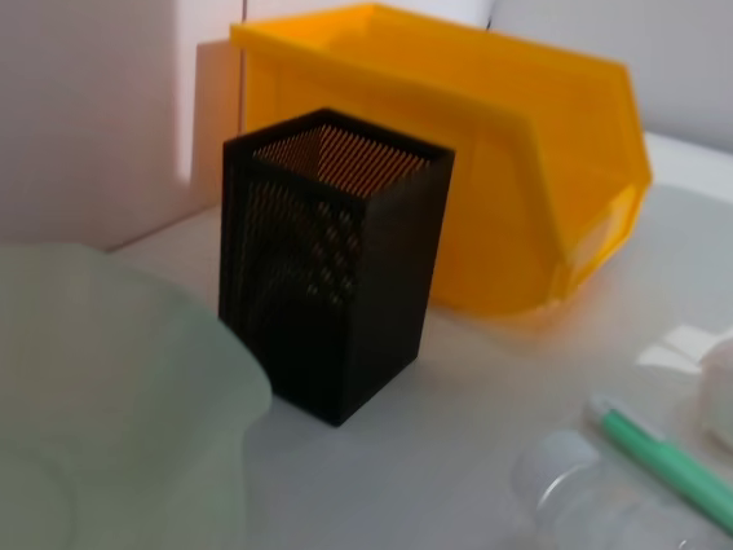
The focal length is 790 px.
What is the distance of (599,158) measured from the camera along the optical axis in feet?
1.551

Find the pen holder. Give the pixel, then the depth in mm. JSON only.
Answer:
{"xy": [334, 265], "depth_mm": 310}

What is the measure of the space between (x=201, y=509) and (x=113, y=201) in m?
0.230

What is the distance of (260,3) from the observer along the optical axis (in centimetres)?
48.8

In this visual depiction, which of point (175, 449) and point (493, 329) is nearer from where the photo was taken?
point (175, 449)

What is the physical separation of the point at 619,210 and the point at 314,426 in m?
0.218

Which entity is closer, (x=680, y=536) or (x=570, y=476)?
(x=680, y=536)

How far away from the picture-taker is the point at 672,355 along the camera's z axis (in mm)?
419

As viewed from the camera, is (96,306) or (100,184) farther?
(100,184)

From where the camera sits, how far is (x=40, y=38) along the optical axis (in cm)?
36.7

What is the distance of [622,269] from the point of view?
496mm

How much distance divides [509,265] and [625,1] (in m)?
0.442

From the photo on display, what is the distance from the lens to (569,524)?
0.255m

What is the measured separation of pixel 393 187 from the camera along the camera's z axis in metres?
0.302

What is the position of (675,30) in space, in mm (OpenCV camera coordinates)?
(277, -220, 713)

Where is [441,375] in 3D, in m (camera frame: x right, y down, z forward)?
(0.036, 0.049, 0.381)

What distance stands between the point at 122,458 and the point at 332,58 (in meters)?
0.223

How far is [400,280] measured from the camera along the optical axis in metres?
0.339
